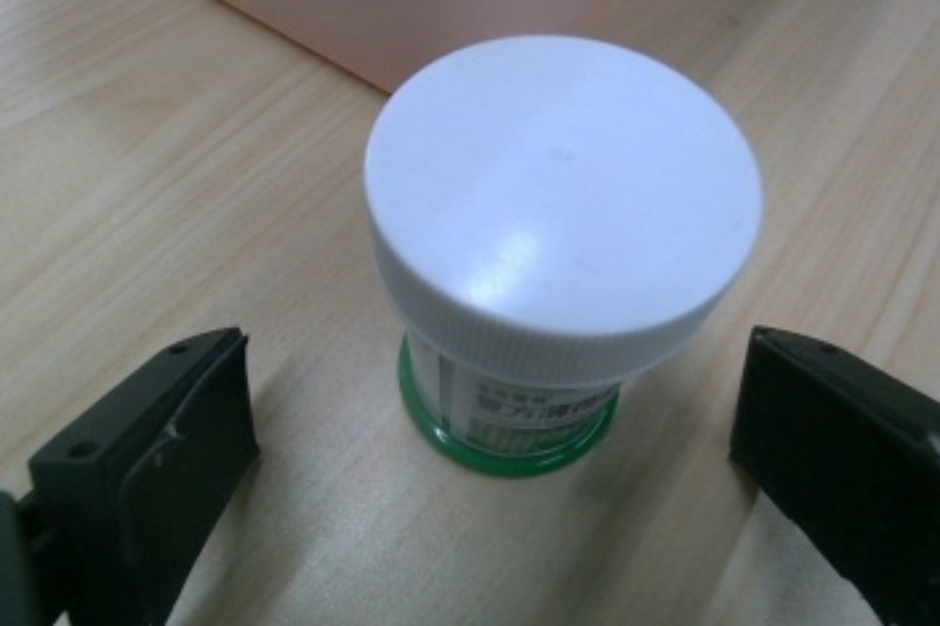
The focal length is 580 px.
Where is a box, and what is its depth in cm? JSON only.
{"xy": [339, 33], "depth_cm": 13.7}
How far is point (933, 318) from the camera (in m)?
0.113
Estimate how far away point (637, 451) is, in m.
0.100
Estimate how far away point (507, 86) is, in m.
0.065
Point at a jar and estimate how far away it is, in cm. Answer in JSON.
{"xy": [547, 251], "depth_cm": 5.4}
